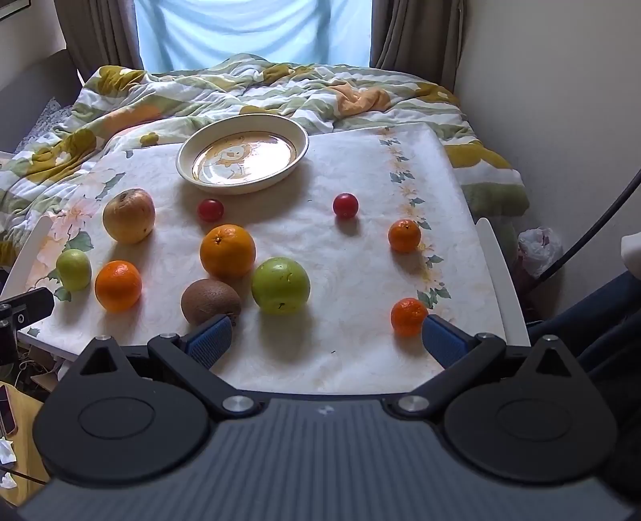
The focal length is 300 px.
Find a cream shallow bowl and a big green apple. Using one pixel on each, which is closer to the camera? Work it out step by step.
Cream shallow bowl: pixel (244, 154), depth: about 42.9 cm
Big green apple: pixel (280, 284), depth: about 24.7 cm
Depths: 24.7 < 42.9
Answer: big green apple
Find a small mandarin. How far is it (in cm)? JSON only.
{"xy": [408, 316], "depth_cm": 25.0}
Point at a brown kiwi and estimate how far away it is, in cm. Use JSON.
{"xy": [210, 301], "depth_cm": 24.0}
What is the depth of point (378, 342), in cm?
26.1
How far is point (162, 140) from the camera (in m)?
0.759
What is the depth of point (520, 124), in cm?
77.3
